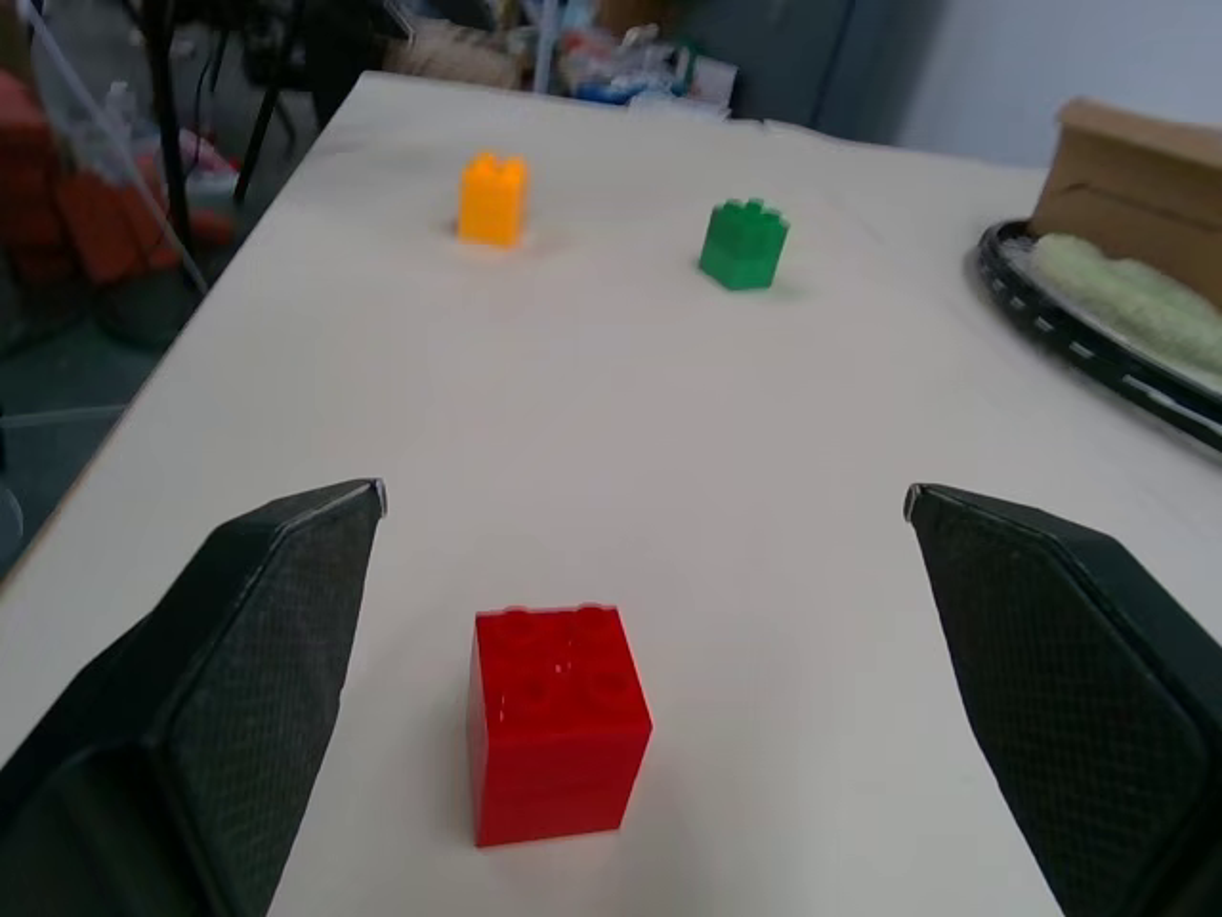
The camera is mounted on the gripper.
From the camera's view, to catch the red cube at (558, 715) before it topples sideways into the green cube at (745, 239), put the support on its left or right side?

Right

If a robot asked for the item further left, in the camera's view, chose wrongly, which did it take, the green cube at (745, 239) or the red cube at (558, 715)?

The green cube

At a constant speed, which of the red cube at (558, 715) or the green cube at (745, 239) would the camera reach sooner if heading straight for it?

The red cube

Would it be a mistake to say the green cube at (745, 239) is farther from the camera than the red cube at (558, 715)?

No

